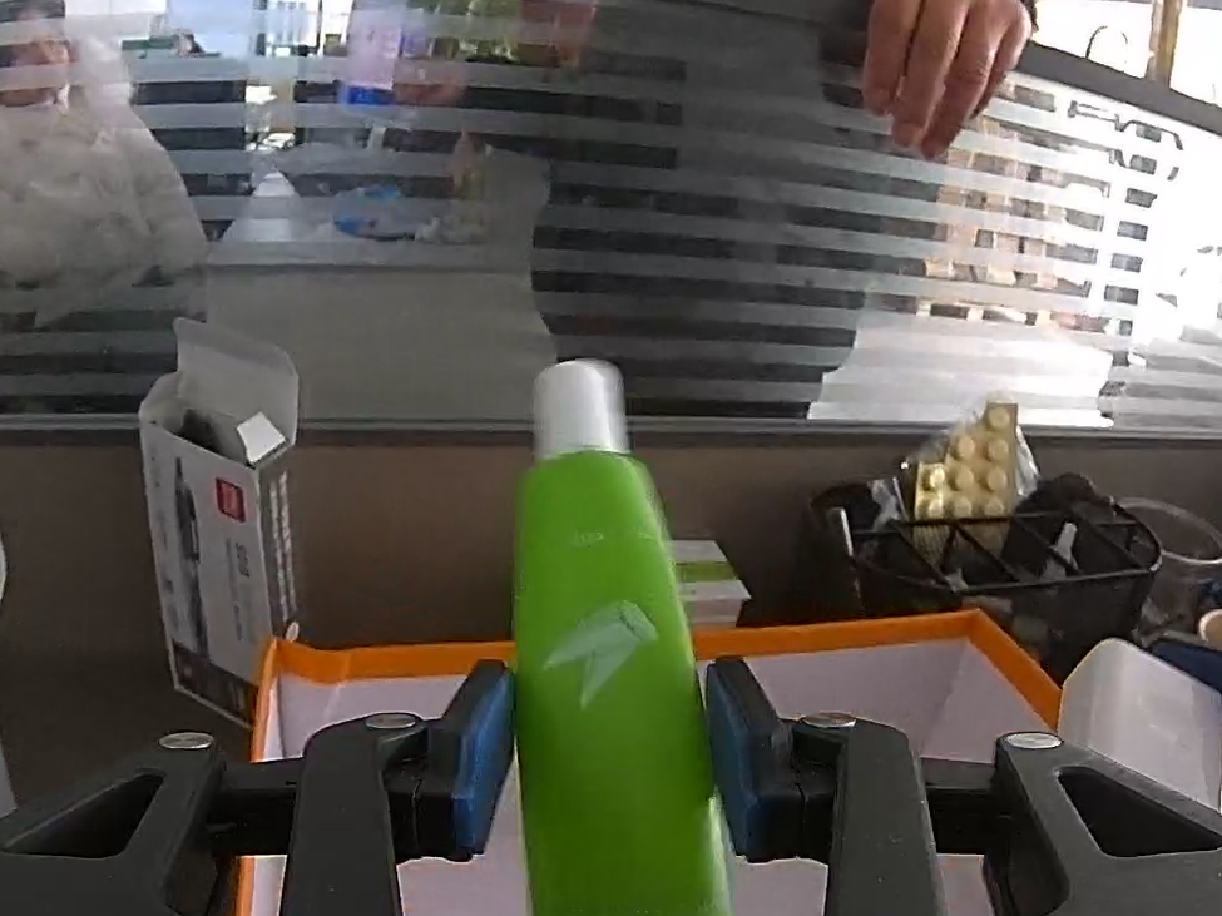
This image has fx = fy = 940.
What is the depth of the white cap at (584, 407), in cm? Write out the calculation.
True size ≈ 1.9 cm
Opposite edges: (533, 412), (623, 404)
Size in the image = √((623 - 533)² + (412 - 404)²) = 90 px
Depth = focal length · true size / size in the image = 940 · 1.9 / 90 = 19.8 cm
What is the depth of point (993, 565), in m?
0.462
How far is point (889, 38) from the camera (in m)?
0.370
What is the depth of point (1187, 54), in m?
3.811
